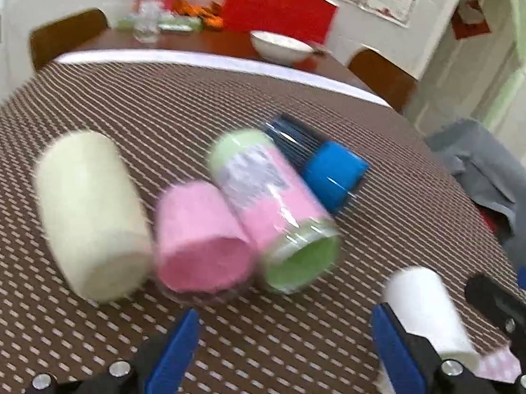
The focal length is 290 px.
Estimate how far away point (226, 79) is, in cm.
48.5
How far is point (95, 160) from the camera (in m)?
0.165
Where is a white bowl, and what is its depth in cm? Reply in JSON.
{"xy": [274, 48], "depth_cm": 62.5}
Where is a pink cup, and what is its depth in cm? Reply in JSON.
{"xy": [205, 253], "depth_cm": 17.4}
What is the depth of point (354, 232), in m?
0.302
